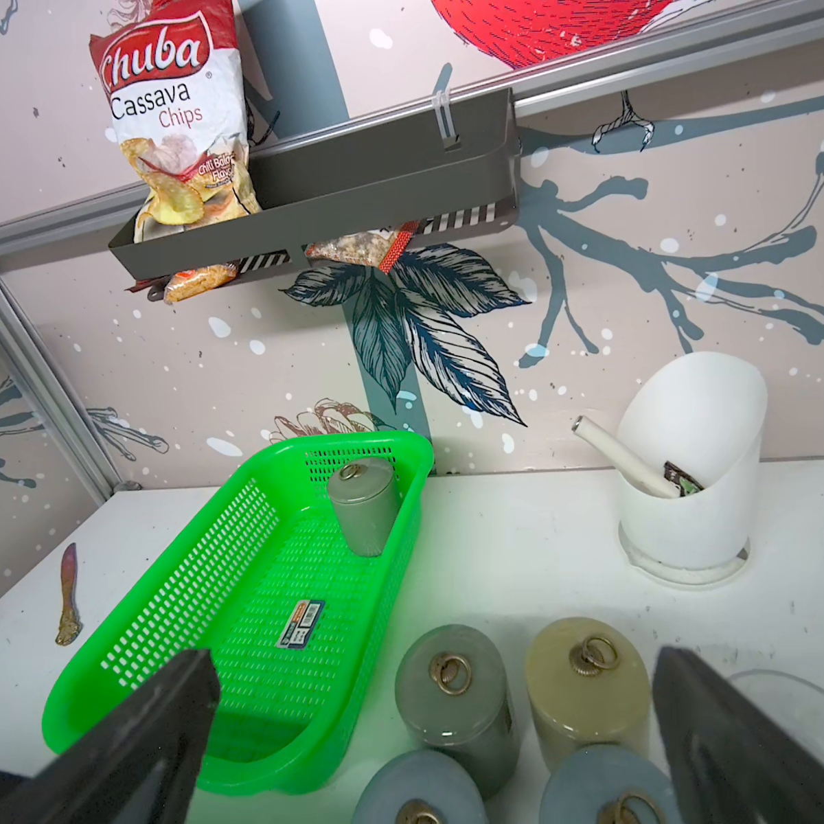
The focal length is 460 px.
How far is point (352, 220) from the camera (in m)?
0.390
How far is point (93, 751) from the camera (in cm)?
6.6
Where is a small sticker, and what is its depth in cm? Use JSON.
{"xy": [306, 610], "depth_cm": 50.7}
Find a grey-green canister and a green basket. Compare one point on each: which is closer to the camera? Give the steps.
Grey-green canister: pixel (452, 691), depth ≈ 30.6 cm
Green basket: pixel (260, 553), depth ≈ 59.0 cm
Compare the depths: 30.6 < 59.0
Answer: grey-green canister
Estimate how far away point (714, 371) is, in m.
0.419
